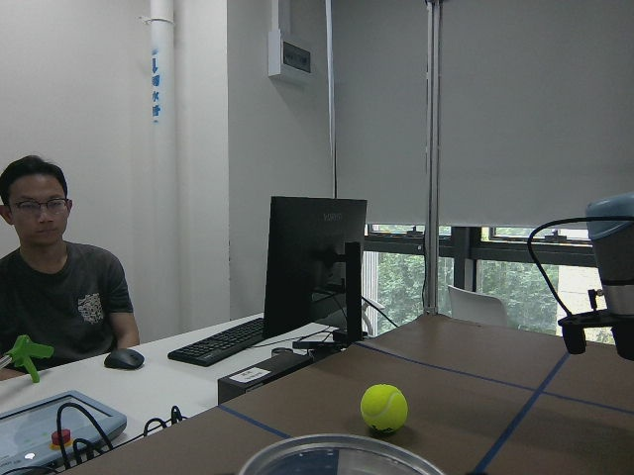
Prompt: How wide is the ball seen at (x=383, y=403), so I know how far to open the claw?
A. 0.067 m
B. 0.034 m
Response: A

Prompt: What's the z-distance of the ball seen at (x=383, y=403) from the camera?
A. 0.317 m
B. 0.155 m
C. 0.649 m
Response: C

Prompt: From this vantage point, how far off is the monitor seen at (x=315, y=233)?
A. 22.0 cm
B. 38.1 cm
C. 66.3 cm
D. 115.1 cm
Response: D

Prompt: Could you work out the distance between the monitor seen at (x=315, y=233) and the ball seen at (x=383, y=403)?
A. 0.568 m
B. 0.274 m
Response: A

